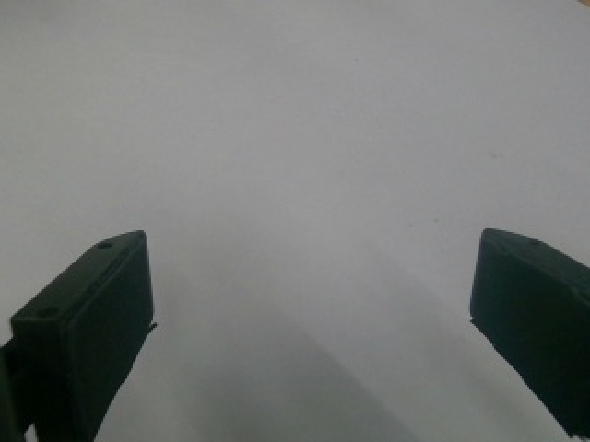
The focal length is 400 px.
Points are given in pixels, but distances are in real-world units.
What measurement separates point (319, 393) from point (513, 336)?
61mm

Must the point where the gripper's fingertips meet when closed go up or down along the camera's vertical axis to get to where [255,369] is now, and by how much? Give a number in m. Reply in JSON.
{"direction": "down", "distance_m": 0.039}

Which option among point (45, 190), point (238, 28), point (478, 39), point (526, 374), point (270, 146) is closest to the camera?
point (526, 374)

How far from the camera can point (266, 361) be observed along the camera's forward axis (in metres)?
0.124

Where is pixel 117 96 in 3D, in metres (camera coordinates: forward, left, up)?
(0.175, 0.080, 0.056)

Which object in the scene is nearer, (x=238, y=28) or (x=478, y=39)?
(x=238, y=28)

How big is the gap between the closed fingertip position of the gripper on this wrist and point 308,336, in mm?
37

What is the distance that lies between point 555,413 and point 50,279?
135mm

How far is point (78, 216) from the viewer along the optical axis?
0.454ft

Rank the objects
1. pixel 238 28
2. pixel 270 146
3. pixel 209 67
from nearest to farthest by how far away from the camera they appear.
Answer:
1. pixel 270 146
2. pixel 209 67
3. pixel 238 28

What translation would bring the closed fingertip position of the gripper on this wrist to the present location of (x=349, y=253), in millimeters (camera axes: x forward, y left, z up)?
(41, -17, -6)

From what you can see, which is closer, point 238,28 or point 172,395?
point 172,395

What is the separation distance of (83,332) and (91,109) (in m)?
0.135

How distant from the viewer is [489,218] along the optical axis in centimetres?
18.0

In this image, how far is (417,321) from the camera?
143mm

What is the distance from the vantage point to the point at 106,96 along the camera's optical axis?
0.570 feet

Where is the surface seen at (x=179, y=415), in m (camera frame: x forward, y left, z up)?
(0.111, 0.032, -0.055)

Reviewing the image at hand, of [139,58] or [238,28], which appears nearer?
[139,58]

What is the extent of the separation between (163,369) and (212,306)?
0.024 meters

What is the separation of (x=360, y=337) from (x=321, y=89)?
0.130m

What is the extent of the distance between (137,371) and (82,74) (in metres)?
0.139

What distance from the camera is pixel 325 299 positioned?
0.462 feet

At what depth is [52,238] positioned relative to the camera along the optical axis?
0.132m

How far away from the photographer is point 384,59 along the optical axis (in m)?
0.238

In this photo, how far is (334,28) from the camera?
247 mm

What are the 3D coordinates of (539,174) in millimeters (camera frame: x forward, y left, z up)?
(205, -122, 24)

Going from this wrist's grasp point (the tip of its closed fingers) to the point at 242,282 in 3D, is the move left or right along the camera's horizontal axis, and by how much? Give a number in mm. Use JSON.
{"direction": "left", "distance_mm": 22}
